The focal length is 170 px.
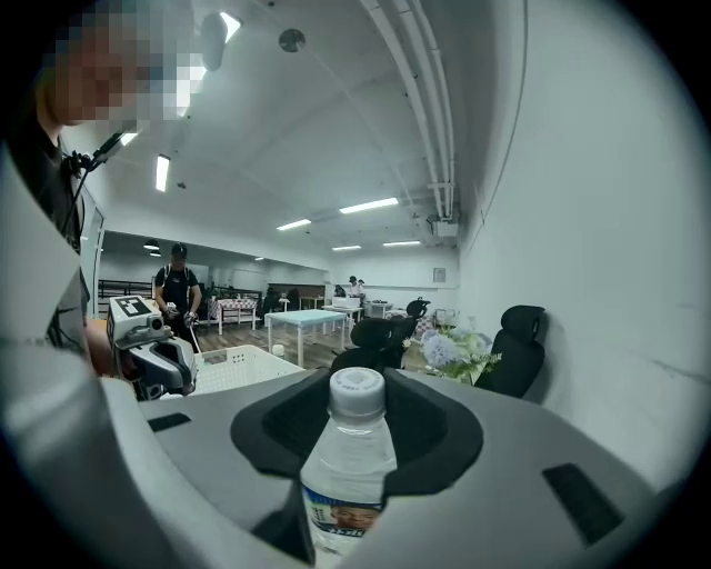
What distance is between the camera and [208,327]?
11.543ft

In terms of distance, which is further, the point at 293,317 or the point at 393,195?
the point at 393,195

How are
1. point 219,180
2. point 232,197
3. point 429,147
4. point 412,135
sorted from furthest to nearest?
point 232,197 → point 219,180 → point 412,135 → point 429,147

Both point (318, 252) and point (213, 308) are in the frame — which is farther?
point (318, 252)

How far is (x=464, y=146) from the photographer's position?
1890 mm

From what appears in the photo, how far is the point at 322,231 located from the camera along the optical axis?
627.0cm

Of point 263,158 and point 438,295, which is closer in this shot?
point 263,158

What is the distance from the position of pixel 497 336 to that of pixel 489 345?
0.85m

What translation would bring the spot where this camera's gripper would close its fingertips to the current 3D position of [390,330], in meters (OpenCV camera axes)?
(0.168, 0.160, 0.698)

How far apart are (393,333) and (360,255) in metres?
5.82

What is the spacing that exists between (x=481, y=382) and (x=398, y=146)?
3380 millimetres

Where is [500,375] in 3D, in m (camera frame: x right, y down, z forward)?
(0.792, 0.488, 0.704)

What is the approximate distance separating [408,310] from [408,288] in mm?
4704

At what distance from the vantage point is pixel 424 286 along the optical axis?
572.5 cm

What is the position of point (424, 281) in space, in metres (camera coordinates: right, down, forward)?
(2.381, -0.199, 5.730)

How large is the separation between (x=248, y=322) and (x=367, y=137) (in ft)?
18.64

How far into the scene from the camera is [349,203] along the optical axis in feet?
14.49

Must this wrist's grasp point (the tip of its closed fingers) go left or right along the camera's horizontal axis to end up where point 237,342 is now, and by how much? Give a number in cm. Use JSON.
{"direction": "left", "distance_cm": 249.4}

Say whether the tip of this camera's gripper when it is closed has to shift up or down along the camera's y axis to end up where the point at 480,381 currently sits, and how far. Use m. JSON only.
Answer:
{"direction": "down", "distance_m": 0.547}

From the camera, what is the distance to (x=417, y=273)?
580.4cm

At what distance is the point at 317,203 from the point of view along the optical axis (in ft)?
14.63

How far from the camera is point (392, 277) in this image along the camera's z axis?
239.34 inches

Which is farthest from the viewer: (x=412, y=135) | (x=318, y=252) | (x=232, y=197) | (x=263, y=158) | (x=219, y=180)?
(x=318, y=252)

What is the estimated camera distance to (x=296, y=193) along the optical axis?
12.926 ft

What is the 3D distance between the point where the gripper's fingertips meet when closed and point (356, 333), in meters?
0.67

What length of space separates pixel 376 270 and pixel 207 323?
577.8cm

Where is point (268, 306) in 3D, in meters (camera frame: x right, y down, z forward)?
(-2.585, 0.545, 4.514)
